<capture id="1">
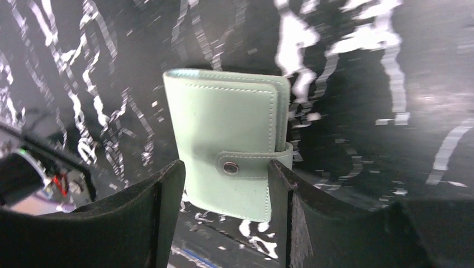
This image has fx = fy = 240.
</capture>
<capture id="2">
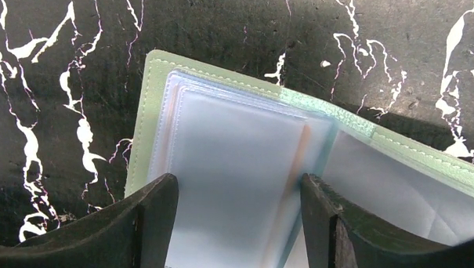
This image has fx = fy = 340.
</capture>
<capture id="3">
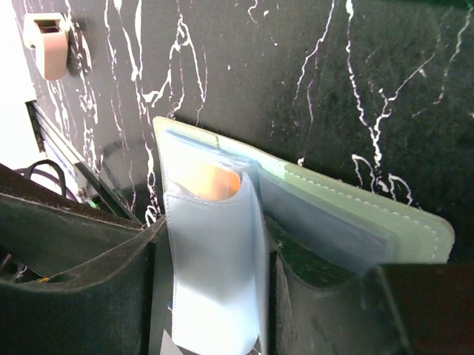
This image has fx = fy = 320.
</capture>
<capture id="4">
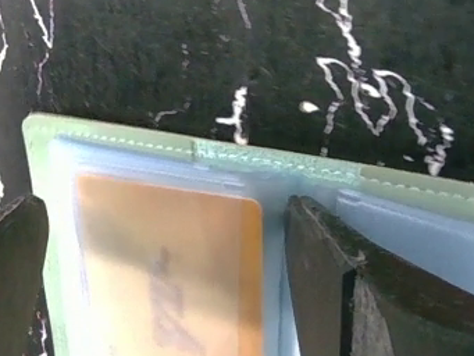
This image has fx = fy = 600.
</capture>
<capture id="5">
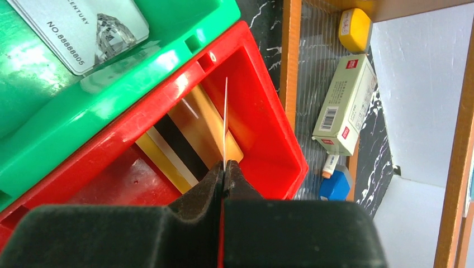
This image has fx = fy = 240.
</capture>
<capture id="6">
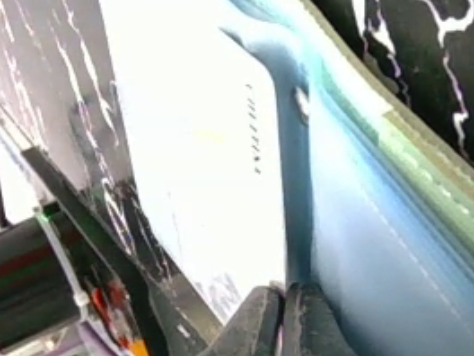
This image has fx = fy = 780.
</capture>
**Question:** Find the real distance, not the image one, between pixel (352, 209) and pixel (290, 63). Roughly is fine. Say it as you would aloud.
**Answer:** two centimetres

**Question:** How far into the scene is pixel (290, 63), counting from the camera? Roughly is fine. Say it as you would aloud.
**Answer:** eleven centimetres

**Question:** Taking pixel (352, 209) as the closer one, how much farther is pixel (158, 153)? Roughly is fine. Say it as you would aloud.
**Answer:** seven centimetres

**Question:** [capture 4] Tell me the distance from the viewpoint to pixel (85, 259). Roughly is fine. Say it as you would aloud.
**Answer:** eighteen centimetres

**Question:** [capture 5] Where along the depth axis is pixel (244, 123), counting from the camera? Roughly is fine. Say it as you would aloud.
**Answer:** eighteen centimetres

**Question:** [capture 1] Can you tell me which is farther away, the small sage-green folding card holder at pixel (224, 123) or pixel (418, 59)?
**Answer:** the small sage-green folding card holder at pixel (224, 123)

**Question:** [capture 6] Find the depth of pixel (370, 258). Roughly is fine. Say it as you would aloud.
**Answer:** eleven centimetres

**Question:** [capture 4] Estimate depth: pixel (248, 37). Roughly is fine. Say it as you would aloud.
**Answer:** fourteen centimetres

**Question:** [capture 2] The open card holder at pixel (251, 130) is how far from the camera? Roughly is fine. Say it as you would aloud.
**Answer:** fifteen centimetres

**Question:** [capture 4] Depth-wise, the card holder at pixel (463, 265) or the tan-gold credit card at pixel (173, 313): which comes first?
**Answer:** the card holder

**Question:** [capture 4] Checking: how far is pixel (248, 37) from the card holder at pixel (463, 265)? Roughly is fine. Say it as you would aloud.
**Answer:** seven centimetres

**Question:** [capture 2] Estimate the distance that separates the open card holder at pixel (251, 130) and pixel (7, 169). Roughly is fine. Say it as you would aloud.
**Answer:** fourteen centimetres

